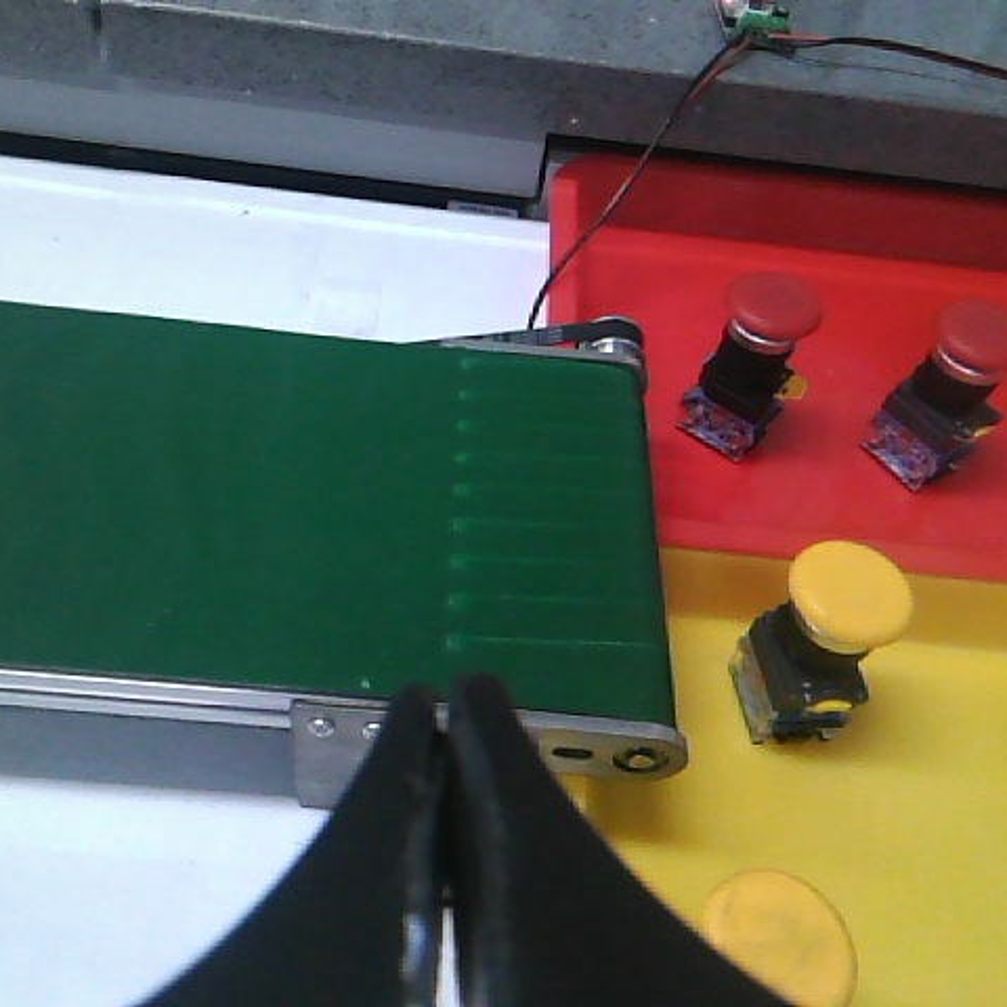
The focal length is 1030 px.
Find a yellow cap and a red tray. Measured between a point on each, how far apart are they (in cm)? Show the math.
Yellow cap: pixel (848, 592), depth: about 31.7 cm
Red tray: pixel (890, 250), depth: about 55.2 cm
Gap across the image: about 19.3 cm
Depth gap = 55.2 - 31.7 = 23.5 cm
Total distance = sqrt(gap across the image^2 + depth gap^2) = sqrt(19.3^2 + 23.5^2) = 30.4 cm
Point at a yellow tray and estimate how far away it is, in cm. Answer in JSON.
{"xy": [955, 823], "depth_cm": 35.1}
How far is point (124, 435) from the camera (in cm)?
34.7
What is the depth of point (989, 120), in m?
0.48
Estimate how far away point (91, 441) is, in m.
0.34
